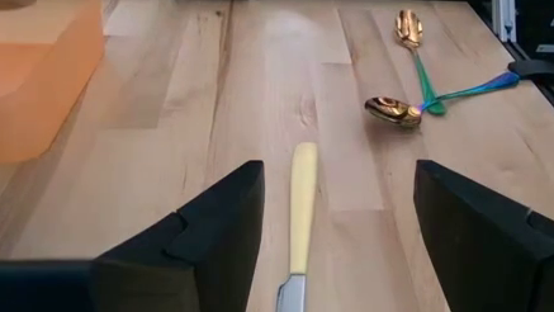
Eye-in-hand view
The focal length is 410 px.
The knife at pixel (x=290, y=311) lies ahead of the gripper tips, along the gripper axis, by 0.086 m.
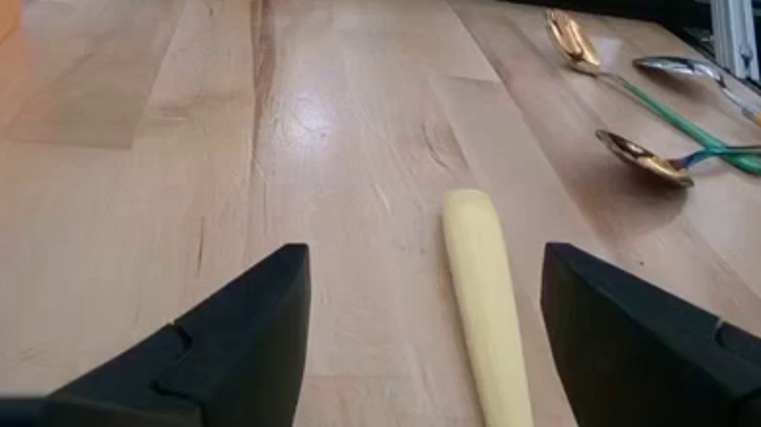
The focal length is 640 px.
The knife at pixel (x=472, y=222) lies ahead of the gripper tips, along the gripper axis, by 0.103 m.
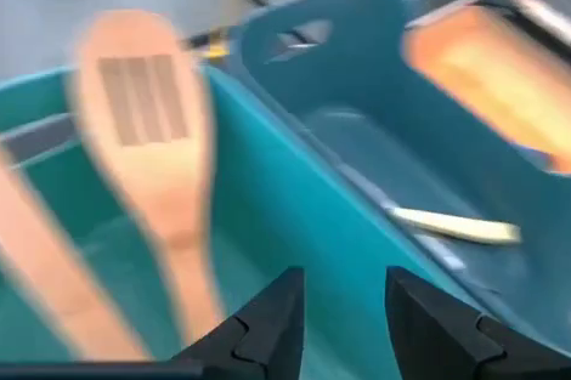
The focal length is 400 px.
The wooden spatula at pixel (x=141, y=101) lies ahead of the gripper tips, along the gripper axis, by 0.101 m.
